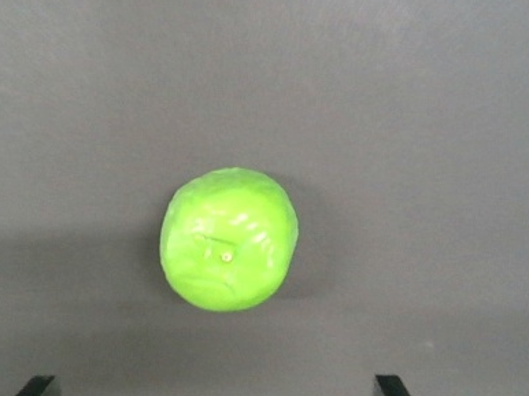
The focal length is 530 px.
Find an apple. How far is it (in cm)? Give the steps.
Position in the image: (229, 237)
Edge pixels: (159, 239), (298, 239)
Apparent size = 298 - 159 = 139 px
Physical size ≈ 6.6 cm
Distance from the camera = focal length × physical size / apparent size = 530 × 6.6 / 139 = 25.2 cm
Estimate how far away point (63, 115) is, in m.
0.304
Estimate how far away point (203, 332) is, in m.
0.326
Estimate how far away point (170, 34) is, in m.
0.296
